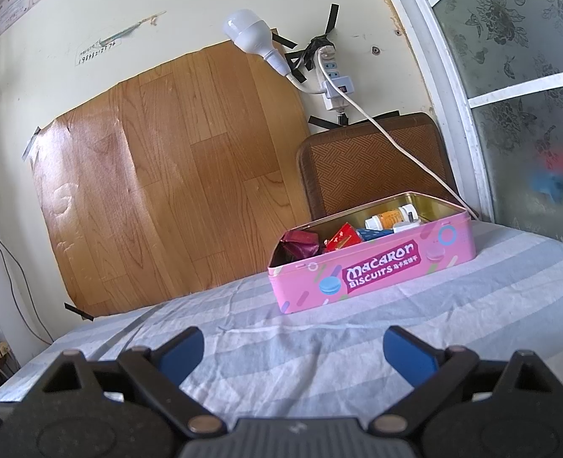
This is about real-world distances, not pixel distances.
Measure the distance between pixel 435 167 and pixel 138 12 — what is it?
90.2 centimetres

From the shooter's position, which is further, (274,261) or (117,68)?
(117,68)

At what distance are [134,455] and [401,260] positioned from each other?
1.353 ft

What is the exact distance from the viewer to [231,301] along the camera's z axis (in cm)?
57.7

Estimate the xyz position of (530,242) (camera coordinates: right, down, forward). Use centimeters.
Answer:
(37.2, 1.1, 36.1)

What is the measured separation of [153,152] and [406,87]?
2.117 feet

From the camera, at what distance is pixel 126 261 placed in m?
0.735

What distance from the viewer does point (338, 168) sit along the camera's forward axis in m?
0.701

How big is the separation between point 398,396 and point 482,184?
2.156 feet

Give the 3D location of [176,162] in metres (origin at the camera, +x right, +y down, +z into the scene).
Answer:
(-0.243, -0.156, 0.693)

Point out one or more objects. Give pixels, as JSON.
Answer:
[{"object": "white cable", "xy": [395, 144]}, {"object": "frosted glass window", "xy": [543, 115]}]

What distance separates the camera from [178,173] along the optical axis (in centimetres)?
69.8

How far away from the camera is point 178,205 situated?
0.712m

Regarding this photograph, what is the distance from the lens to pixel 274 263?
0.503 metres

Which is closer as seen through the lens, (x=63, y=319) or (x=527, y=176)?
(x=527, y=176)

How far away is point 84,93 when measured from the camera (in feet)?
2.223

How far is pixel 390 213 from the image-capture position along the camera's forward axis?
616 mm

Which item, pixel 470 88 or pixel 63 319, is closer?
pixel 470 88
